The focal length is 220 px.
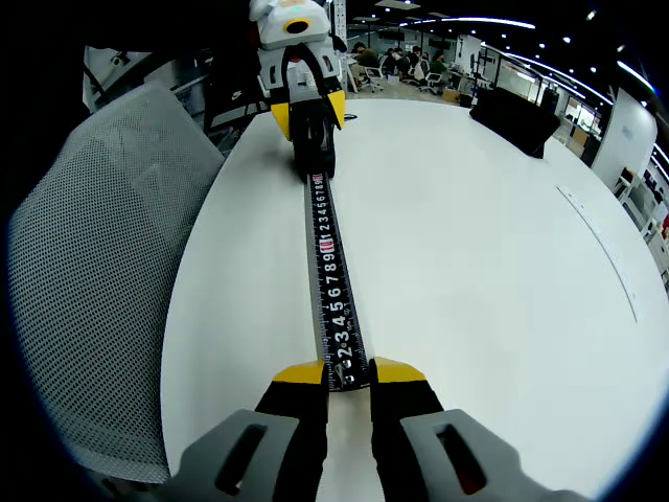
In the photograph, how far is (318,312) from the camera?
147mm

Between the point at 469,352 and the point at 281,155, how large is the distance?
0.324m

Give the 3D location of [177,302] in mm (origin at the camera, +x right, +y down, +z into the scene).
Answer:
(-144, 40, 151)

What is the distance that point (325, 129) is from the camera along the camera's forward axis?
0.203 metres

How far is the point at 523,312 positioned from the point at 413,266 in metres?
0.106

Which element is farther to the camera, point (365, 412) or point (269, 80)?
point (269, 80)

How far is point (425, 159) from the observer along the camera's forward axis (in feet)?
0.889

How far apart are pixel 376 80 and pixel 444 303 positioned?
492.9cm

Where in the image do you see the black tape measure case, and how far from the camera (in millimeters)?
[314,147], 210 millimeters

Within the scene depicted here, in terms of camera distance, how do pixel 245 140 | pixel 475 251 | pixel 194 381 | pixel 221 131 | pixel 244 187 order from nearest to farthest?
pixel 194 381, pixel 475 251, pixel 244 187, pixel 245 140, pixel 221 131

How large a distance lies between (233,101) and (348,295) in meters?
1.127

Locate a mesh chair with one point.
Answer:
(104, 252)

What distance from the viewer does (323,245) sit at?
0.167 meters

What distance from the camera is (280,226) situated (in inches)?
7.84

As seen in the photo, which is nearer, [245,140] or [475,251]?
[475,251]

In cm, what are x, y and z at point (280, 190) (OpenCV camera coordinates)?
(-6.9, -7.4, 23.4)

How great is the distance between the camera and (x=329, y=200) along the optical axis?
0.199 metres

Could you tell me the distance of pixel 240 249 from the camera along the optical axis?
0.605 ft

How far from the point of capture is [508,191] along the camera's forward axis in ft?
0.759
